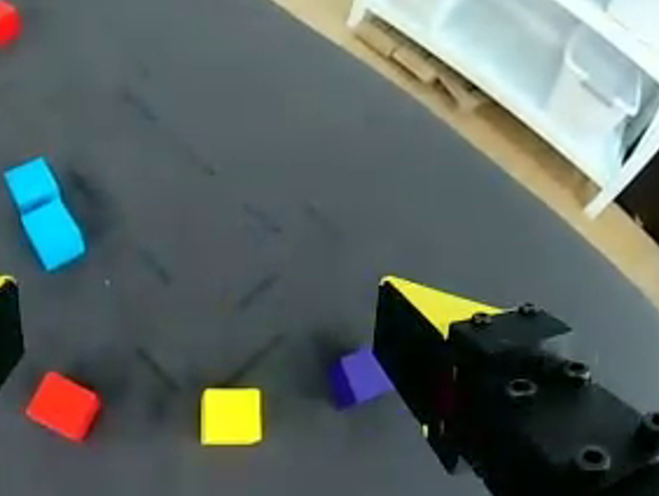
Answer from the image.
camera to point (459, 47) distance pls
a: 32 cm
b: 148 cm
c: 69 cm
b: 148 cm
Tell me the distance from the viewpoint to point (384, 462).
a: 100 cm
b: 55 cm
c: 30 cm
c: 30 cm
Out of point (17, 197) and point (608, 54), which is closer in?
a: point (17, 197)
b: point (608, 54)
a: point (17, 197)
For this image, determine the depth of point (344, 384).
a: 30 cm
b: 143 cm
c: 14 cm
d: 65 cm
a: 30 cm
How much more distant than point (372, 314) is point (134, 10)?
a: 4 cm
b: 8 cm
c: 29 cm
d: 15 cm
b: 8 cm
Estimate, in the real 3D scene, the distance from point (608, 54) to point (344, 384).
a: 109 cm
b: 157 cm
b: 157 cm
